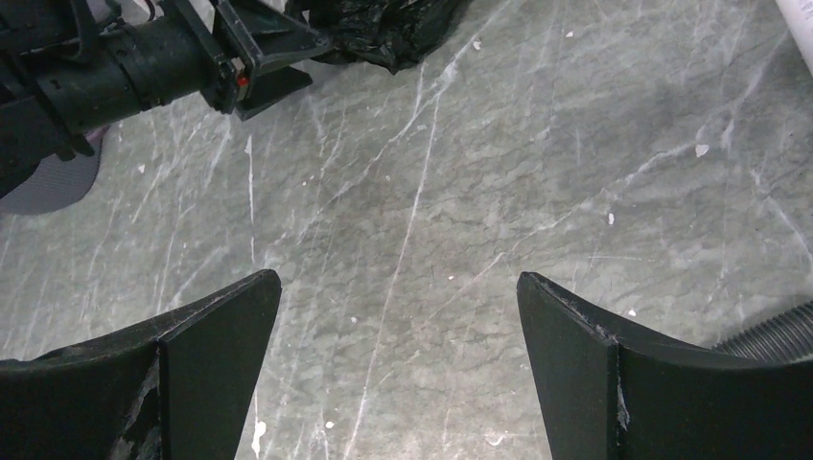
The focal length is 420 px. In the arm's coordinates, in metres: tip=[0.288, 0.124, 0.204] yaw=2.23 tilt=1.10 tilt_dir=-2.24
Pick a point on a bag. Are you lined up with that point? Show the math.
Bag: pixel (384, 33)
Spot straight below the gripper: (514, 292)
Offset right in the image: about -0.089 m
Offset up in the image: about 0.215 m
Image right, in the arm's axes = (cos(yaw), sin(yaw)) = (cos(2.23), sin(2.23)) = (-0.612, 0.790)
Image up, in the arm's axes = (-sin(yaw), cos(yaw)) = (-0.790, -0.612)
Move = offset right * image right + offset up * image up = -0.089 * (-0.612, 0.790) + 0.215 * (-0.790, -0.612) = (-0.115, -0.202) m
New position = tip + move = (0.288, 0.124) + (-0.115, -0.202) = (0.173, -0.078) m
Length of the move = sqrt((-0.115)^2 + (-0.202)^2) = 0.232 m
Lined up (within 0.02 m)? 0.232 >= 0.02, so no
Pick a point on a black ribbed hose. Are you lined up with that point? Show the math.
Black ribbed hose: pixel (778, 342)
Spot straight below the gripper: (514, 292)
Offset right in the image: about 0.155 m
Offset up in the image: about -0.032 m
Image right, in the arm's axes = (cos(yaw), sin(yaw)) = (cos(2.23), sin(2.23)) = (-0.612, 0.790)
Image up, in the arm's axes = (-sin(yaw), cos(yaw)) = (-0.790, -0.612)
Move = offset right * image right + offset up * image up = 0.155 * (-0.612, 0.790) + (-0.032) * (-0.790, -0.612) = (-0.070, 0.142) m
New position = tip + move = (0.288, 0.124) + (-0.070, 0.142) = (0.218, 0.266) m
Length of the move = sqrt((-0.070)^2 + 0.142^2) = 0.158 m
Lined up (within 0.02 m)? 0.158 >= 0.02, so no
